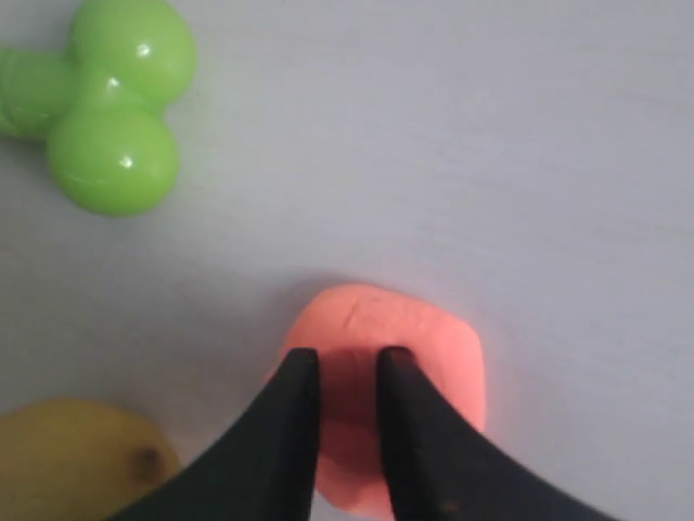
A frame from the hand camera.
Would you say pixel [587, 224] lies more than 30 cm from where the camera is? No.
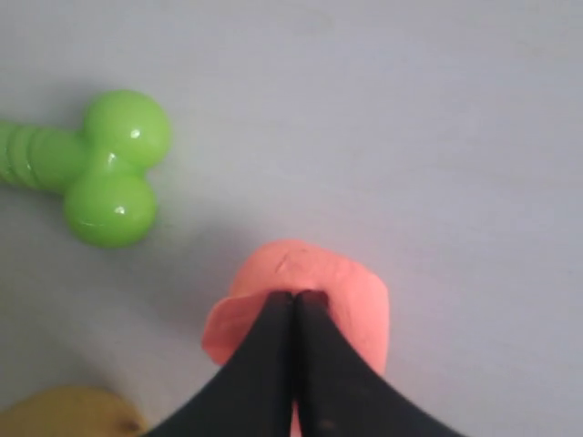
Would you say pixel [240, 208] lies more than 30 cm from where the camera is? No.
